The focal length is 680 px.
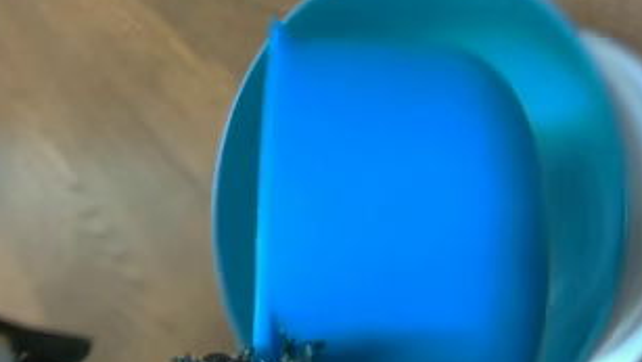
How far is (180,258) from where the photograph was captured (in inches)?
18.08

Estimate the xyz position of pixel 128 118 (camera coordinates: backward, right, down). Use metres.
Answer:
(-0.524, -0.152, -0.049)

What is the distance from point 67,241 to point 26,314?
92mm

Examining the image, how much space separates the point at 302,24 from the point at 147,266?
0.277 metres

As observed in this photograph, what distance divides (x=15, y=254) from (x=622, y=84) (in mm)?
557

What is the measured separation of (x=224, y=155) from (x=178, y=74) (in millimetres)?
219

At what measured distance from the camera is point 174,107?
0.484 meters

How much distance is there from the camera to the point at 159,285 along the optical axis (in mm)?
472

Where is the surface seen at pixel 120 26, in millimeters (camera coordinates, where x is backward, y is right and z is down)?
(-547, -167, -128)

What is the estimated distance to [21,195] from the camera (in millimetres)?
632

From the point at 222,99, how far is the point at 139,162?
0.328 feet

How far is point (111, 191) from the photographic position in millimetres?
528

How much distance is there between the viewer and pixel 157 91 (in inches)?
19.73

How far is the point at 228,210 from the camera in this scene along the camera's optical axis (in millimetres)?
287

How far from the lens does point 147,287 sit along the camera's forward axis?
482 millimetres

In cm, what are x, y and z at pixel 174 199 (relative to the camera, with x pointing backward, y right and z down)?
(-47.2, -10.3, 1.3)

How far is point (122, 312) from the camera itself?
1.641 feet

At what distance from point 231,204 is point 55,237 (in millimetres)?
352
